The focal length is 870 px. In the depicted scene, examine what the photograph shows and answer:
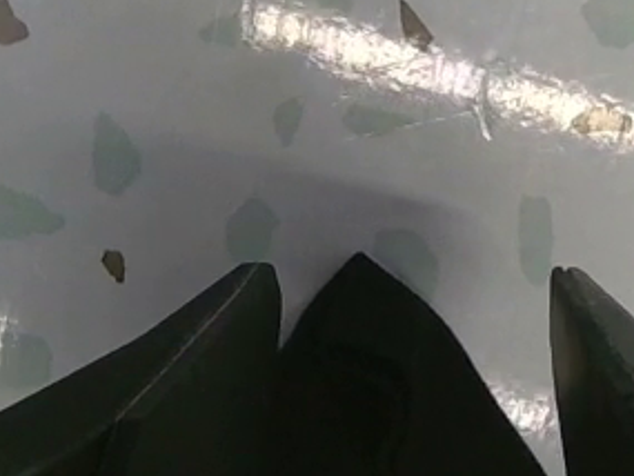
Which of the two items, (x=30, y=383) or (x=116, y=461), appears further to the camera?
(x=30, y=383)

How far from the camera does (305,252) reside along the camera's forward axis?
16.8 cm

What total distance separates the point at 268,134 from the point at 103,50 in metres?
0.03

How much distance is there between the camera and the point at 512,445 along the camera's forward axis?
0.612 feet

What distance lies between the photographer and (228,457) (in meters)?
0.12

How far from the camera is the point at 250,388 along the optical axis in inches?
5.20

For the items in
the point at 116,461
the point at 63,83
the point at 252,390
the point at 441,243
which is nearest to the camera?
the point at 116,461

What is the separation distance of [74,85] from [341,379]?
0.239 ft

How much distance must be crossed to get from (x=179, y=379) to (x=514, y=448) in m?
0.11

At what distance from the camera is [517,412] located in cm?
18.6

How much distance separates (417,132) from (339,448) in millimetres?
64

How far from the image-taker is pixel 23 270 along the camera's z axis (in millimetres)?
160

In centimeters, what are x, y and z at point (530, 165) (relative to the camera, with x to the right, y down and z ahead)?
(4.3, -1.5, 17.2)

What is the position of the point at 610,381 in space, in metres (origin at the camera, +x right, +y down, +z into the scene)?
(0.032, 0.016, 0.093)

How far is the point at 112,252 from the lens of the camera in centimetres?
16.2

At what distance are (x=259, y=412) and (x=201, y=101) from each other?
5.5 centimetres

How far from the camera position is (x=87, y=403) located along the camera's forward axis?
3.71 inches

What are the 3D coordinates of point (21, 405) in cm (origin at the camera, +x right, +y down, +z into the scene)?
(-2.9, 1.6, 9.5)

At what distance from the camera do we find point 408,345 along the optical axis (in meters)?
0.17

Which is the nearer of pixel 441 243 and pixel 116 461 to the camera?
pixel 116 461

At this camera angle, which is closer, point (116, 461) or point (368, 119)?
point (116, 461)

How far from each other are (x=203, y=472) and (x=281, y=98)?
0.242 feet

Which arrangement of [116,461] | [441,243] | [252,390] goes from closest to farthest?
[116,461] < [252,390] < [441,243]
